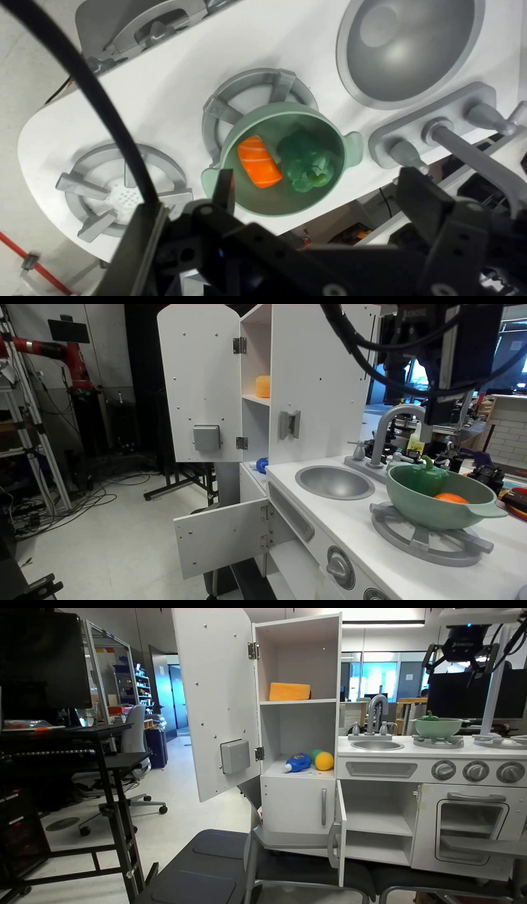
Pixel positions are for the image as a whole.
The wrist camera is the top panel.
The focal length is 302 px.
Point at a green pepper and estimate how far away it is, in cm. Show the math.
Position in the image: (302, 154)
Edges: (283, 174), (324, 148)
Size in the image = sqrt((324 - 283)^2 + (174 - 148)^2) = 49 px
True size: about 4.6 cm
Distance = focal length * true size / size in the image = 302 * 4.6 / 49 = 28.4 cm
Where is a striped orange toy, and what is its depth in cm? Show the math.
Position in the image: (259, 162)
Edges: (244, 140), (271, 185)
Size in the image = sqrt((271 - 244)^2 + (185 - 140)^2) = 52 px
True size: about 5.3 cm
Distance = focal length * true size / size in the image = 302 * 5.3 / 52 = 30.8 cm
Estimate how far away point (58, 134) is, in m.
0.30
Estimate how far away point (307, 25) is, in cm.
28.8
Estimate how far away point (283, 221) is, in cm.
41.9
